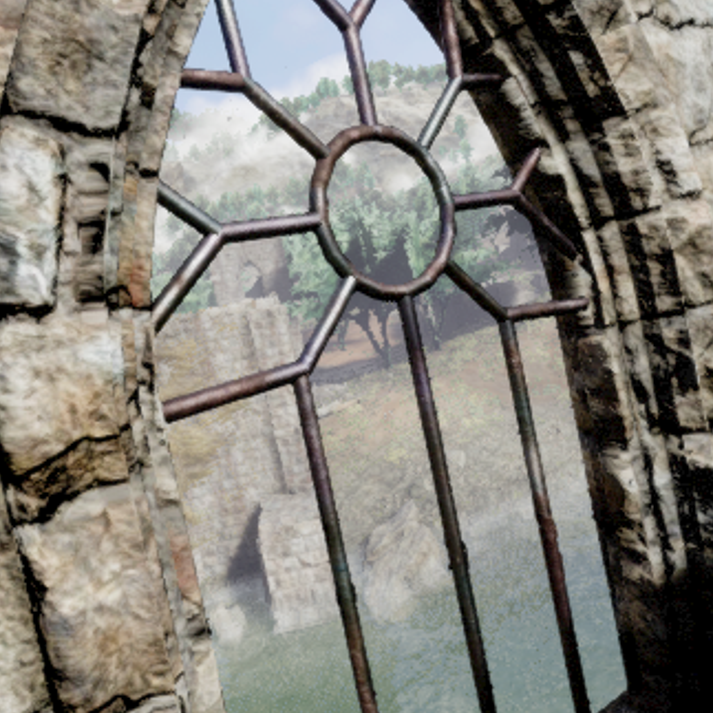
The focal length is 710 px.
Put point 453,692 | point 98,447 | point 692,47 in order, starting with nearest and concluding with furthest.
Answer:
point 98,447, point 692,47, point 453,692

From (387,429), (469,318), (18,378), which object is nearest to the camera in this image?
(18,378)

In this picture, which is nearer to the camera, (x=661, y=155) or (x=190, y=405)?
(x=190, y=405)

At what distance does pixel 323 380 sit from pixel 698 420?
46500 millimetres

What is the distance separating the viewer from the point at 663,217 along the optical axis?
2172mm

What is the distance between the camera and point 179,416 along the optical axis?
1.53m

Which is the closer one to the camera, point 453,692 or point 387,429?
point 453,692

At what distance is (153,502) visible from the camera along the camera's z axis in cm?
139

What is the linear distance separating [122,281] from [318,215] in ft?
1.84

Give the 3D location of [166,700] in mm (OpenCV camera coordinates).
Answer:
(-333, 601, 1266)

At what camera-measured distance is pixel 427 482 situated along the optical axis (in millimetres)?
27092

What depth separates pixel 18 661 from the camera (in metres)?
1.16

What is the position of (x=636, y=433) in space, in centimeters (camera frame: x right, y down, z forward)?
(92, 25, 235)

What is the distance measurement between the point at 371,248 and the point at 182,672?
38.8 m

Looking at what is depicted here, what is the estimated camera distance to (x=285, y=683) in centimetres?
2001

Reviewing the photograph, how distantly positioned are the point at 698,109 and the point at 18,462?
2.35 m

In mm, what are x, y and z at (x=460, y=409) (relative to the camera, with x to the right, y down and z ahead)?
(4718, 2343, 32321)

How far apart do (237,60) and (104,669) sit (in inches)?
51.4

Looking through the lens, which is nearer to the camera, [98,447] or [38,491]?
[38,491]

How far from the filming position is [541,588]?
20875 millimetres

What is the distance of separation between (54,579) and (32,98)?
2.54 ft

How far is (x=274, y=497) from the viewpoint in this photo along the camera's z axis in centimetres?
2573

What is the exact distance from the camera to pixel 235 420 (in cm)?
2563
